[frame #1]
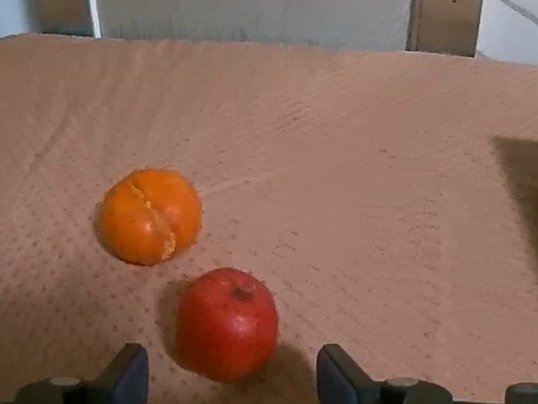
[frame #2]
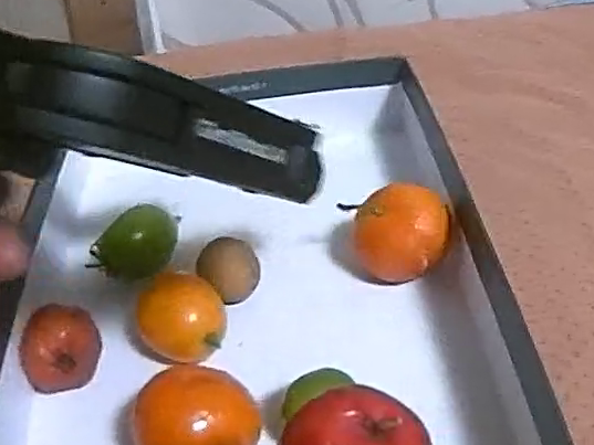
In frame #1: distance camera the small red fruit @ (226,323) 16.9 cm
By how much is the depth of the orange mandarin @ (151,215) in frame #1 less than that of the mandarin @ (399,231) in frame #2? 9.8 cm
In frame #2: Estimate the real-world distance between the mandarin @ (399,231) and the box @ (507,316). 6.7 cm
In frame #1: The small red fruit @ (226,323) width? 3.3 cm
